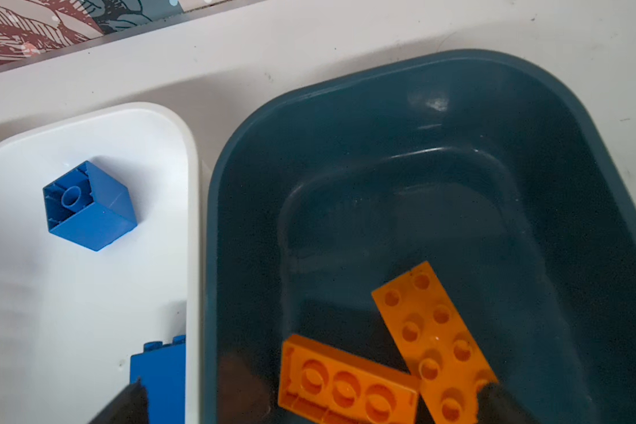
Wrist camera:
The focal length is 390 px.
Pick the item nearer the photo's right edge: the orange lego at column 355, row 396 or the blue brick at column 160, row 365? Format: JSON

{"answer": "the orange lego"}

Right or left: which direction should I push the dark teal tub at column 439, row 159 to close its gap with the photo's centre line? Format: JSON

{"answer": "left"}

From the camera's view, is the claim 'the blue brick at column 160, row 365 is not left of the orange lego at column 355, row 396' mistaken? Format: JSON

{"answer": "yes"}

